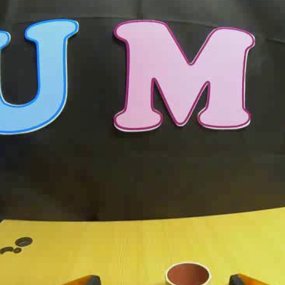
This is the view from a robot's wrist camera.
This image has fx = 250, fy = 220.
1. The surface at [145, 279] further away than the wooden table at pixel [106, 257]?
No.
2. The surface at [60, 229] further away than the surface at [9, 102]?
Yes.
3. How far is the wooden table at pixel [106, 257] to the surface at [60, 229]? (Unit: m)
0.207
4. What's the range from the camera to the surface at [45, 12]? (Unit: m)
0.514
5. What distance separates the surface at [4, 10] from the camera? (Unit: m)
0.499
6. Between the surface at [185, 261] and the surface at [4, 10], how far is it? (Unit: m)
0.859
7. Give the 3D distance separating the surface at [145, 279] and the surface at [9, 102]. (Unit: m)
0.575
